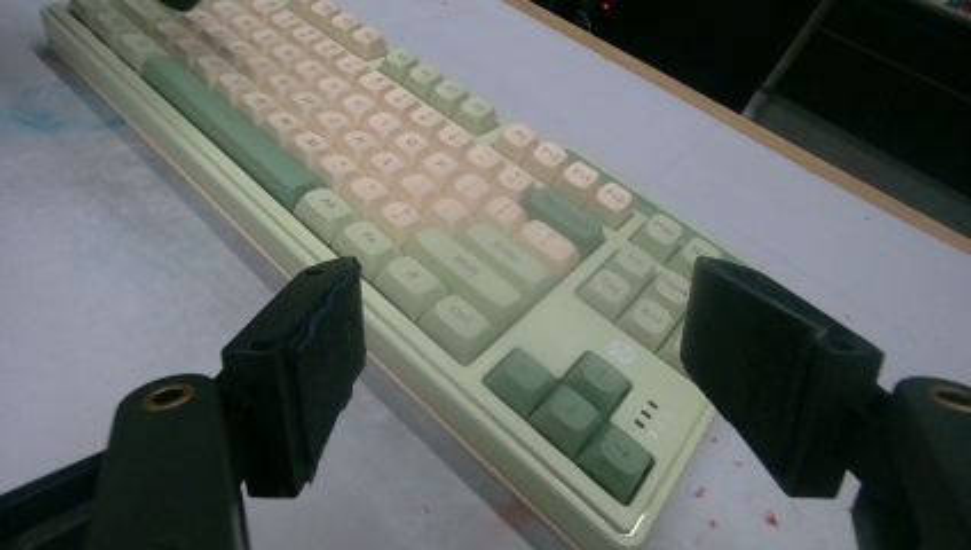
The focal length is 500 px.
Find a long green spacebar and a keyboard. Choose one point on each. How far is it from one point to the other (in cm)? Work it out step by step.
Long green spacebar: at (237, 136), depth ≈ 20.9 cm
Keyboard: at (356, 156), depth ≈ 22.1 cm
Offset in the image plane ≈ 4.8 cm
Depth offset = 22.1 − 20.9 = 1.2 cm
Distance = √(offset in the image plane² + depth offset²) = √(4.8² + 1.2²) = 4.9 cm
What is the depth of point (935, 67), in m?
1.226
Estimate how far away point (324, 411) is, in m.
0.079
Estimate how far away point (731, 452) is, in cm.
19.6
